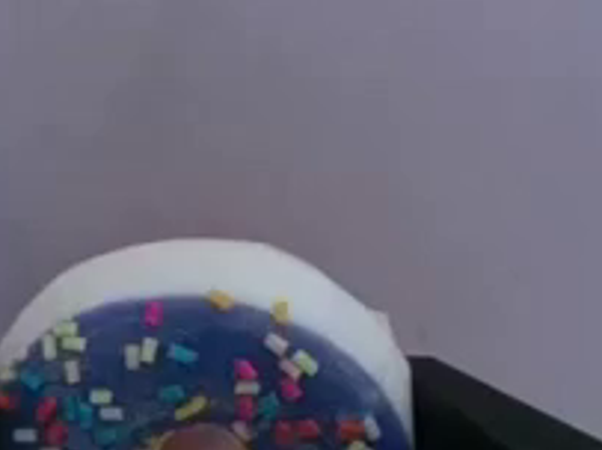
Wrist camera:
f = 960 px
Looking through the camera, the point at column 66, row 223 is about 106 millimeters away.
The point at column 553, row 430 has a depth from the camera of 90 millimeters.
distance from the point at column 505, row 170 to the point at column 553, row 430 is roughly 40 millimeters
